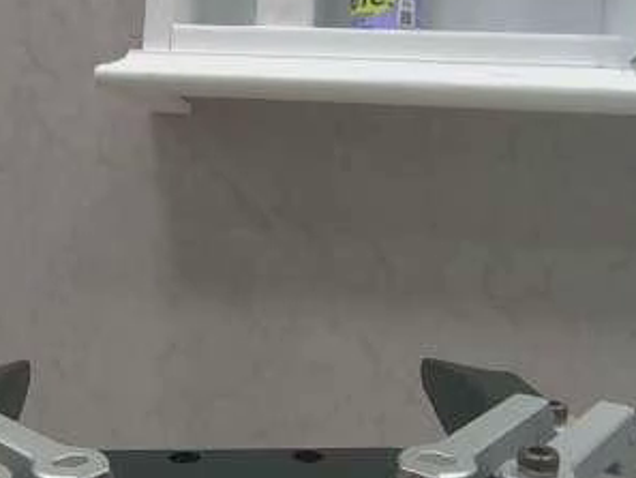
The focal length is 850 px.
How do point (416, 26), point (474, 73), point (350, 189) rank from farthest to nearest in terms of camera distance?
point (350, 189)
point (416, 26)
point (474, 73)

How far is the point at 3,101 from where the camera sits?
598 millimetres

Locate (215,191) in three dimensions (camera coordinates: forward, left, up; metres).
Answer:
(0.588, 0.073, 0.033)

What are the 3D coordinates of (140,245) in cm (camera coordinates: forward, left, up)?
(59.3, 12.7, -0.5)

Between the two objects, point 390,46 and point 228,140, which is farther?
point 228,140

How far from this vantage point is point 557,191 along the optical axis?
0.573m

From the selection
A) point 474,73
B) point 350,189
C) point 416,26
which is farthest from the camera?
point 350,189

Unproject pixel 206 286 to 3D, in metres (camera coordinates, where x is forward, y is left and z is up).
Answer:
(0.590, 0.079, -0.033)

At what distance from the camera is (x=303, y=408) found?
586 mm

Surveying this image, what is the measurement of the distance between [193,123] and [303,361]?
0.597 ft

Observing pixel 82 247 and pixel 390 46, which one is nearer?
pixel 390 46

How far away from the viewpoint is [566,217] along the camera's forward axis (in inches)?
22.53

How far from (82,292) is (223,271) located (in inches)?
4.16

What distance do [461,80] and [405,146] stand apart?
0.116 metres

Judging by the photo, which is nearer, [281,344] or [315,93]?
[315,93]

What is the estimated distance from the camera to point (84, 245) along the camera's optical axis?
595 millimetres

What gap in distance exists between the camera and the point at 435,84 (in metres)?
0.470

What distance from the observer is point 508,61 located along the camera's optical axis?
47.7 cm

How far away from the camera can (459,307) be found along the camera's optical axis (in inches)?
22.75

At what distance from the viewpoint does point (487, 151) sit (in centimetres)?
57.5

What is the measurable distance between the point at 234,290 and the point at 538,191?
0.212 m

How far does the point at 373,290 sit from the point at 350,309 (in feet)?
0.067

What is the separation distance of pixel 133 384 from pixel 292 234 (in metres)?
0.156
